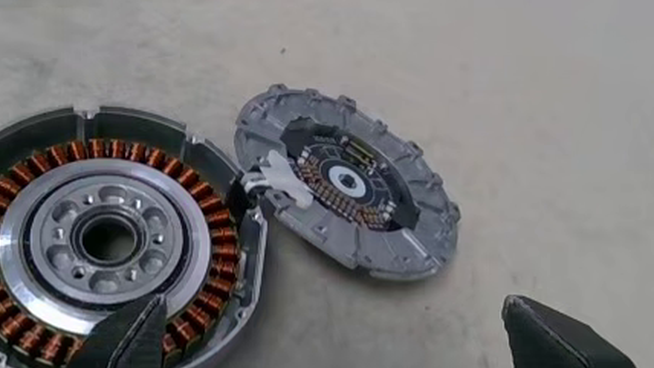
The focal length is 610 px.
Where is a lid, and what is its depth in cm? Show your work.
Position in the image: (347, 185)
Edge pixels: (241, 109), (451, 254)
Size in the image = √((451 - 241)² + (254 - 109)²) = 255 px
Physical size ≈ 8.4 cm
Depth = focal length · physical size / size in the image = 610 · 8.4 / 255 = 20.1 cm
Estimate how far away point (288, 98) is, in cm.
21.8
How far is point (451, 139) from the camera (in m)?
0.246
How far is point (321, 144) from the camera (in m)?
0.216
